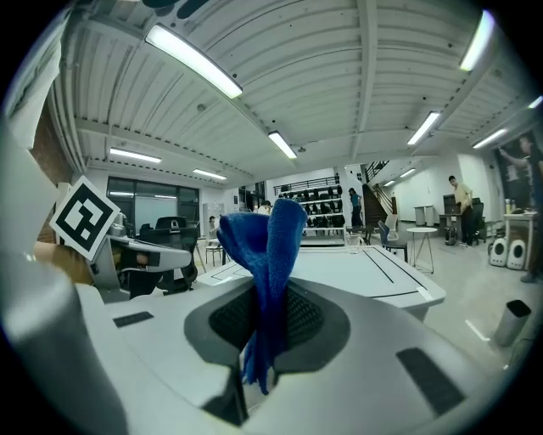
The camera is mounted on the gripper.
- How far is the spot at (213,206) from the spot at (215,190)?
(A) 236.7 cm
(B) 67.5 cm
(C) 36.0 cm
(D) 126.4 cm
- (B)
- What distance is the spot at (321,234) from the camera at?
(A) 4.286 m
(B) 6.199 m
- (A)
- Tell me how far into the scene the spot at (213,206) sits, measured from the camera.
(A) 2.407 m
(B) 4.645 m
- (B)
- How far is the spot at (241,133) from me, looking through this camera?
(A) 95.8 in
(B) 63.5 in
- (A)
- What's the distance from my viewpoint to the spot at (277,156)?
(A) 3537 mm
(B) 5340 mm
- (A)
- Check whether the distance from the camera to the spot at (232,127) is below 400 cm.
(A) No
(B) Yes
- (B)
